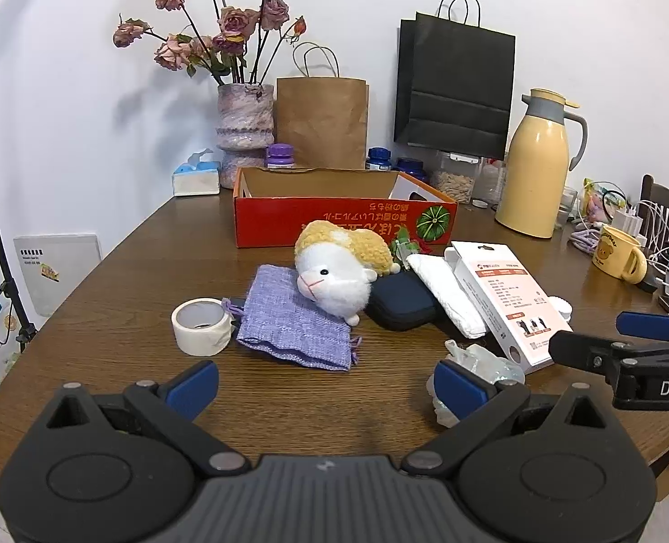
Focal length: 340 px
Prompt: Give the depth of point column 338, row 430 relative to the camera. Measure in meters.
Response: 0.208 meters

Prompt: At what distance from the camera does point column 275, row 214 appear? Measure in meters.
Response: 0.431 meters

Prompt: i need the depth for point column 517, row 331
Measure in meters.
Response: 0.265 meters

Prompt: farther from camera: point column 221, row 96 or point column 265, row 200?
Response: Point column 221, row 96

Prompt: Estimate how far from the lens point column 305, row 350 is. Measure in meters.
Response: 0.248 meters

